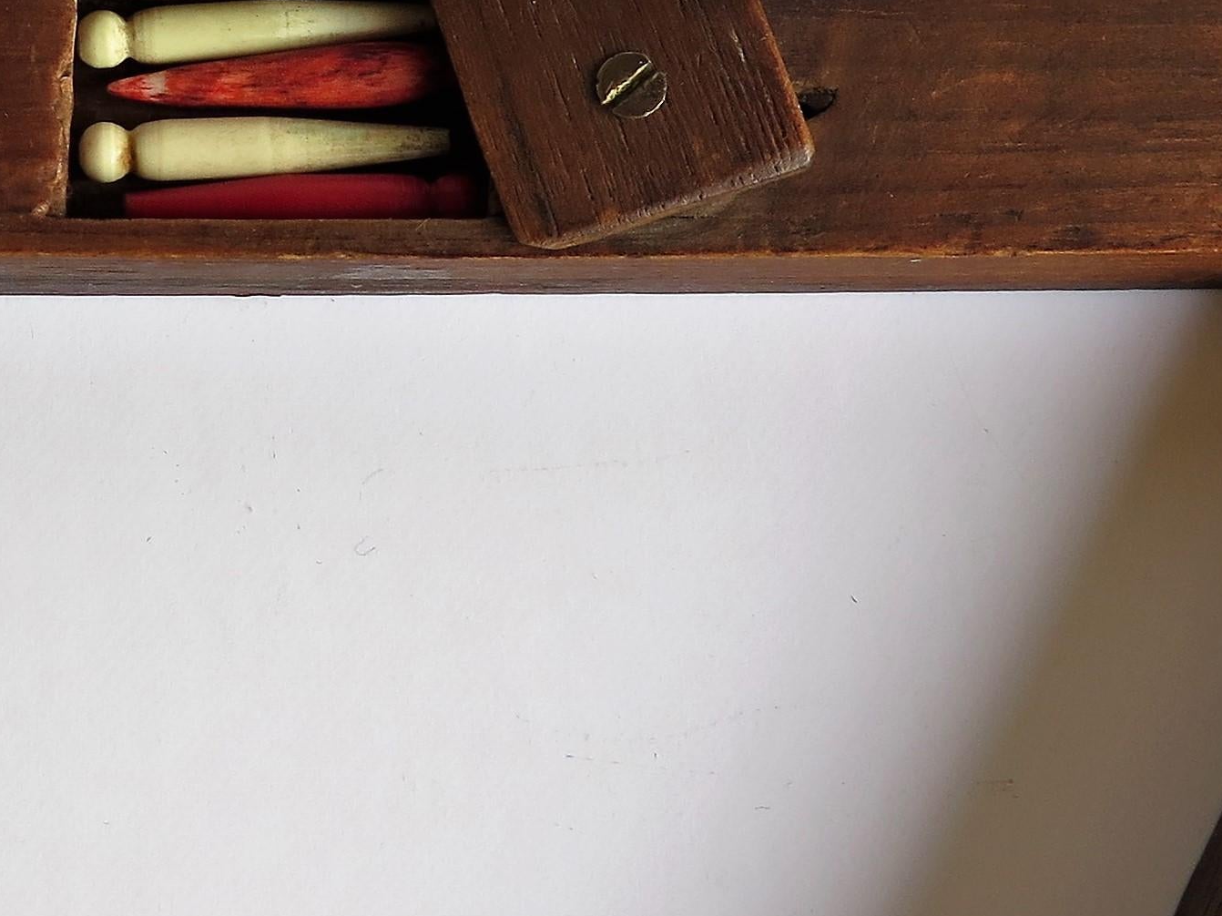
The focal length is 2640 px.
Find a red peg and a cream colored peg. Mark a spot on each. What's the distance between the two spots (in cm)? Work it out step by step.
Red peg: at (296, 78), depth ≈ 28.0 cm
Cream colored peg: at (264, 146), depth ≈ 27.7 cm
Difference in the image plane ≈ 0.8 cm
Depth difference = 28.0 − 27.7 = 0.3 cm
Straight-line distance = √(difference in the image plane² + depth difference²) = √(0.8² + 0.3²) = 0.9 cm
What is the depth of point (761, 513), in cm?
30.9
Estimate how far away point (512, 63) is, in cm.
27.4
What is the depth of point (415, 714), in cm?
30.8
